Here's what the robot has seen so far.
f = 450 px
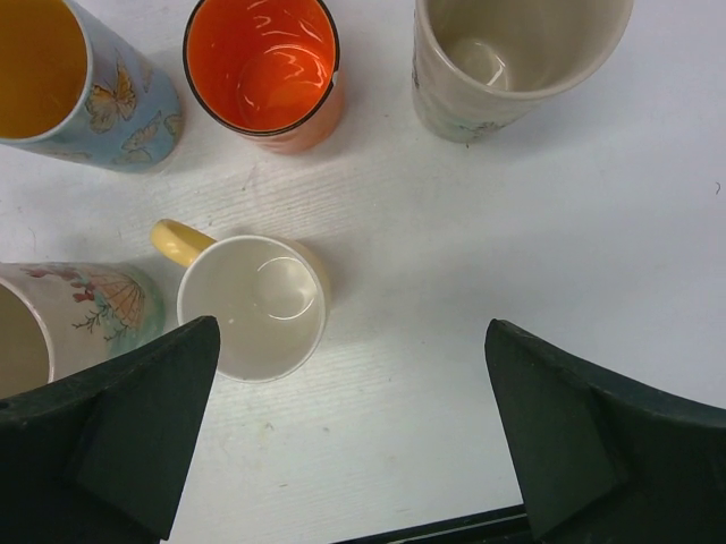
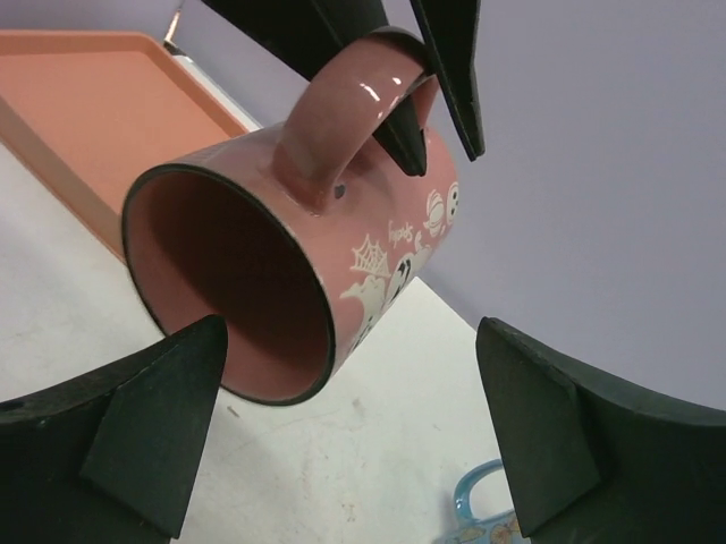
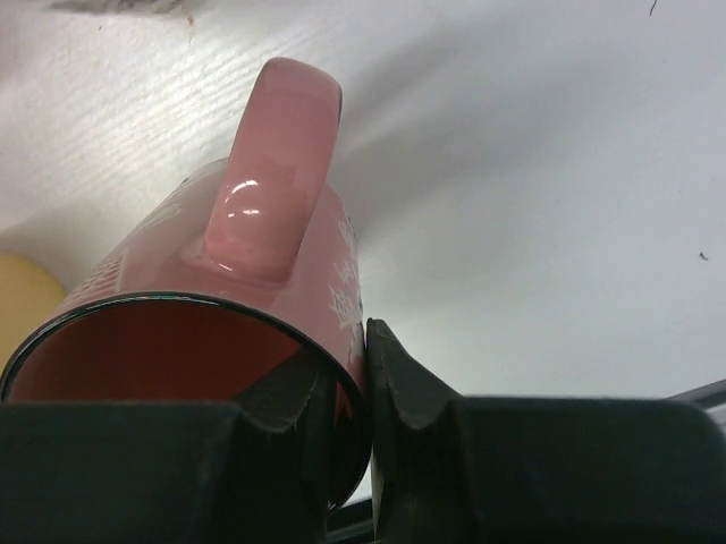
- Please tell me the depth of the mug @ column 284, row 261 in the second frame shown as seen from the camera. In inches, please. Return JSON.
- {"estimate_in": 7.8}
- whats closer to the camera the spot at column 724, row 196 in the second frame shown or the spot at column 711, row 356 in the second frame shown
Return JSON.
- {"estimate": "spot at column 724, row 196 in the second frame shown"}
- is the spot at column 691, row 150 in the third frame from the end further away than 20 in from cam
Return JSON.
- {"estimate": false}
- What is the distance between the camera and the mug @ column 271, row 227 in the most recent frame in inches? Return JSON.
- {"estimate_in": 3.7}
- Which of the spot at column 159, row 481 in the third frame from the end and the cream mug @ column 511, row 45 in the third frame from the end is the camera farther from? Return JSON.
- {"estimate": "cream mug @ column 511, row 45 in the third frame from the end"}
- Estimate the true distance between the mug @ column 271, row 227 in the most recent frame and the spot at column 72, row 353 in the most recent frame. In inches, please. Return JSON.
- {"estimate_in": 2.8}
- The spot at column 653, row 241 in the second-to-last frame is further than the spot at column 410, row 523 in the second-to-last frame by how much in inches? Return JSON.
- {"estimate_in": 5.3}
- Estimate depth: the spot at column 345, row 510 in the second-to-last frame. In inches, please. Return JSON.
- {"estimate_in": 14.2}
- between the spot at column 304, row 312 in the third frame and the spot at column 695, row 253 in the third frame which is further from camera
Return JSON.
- {"estimate": "spot at column 695, row 253 in the third frame"}
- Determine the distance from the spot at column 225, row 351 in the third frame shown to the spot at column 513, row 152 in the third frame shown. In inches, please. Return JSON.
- {"estimate_in": 5.8}
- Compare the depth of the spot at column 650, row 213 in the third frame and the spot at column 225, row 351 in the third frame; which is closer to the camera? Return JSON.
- {"estimate": "spot at column 225, row 351 in the third frame"}
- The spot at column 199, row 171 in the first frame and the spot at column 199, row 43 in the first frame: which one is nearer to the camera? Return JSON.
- {"estimate": "spot at column 199, row 43 in the first frame"}
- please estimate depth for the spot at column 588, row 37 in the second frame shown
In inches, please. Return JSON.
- {"estimate_in": 18.3}
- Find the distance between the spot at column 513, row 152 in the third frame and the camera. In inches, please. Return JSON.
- {"estimate_in": 7.9}
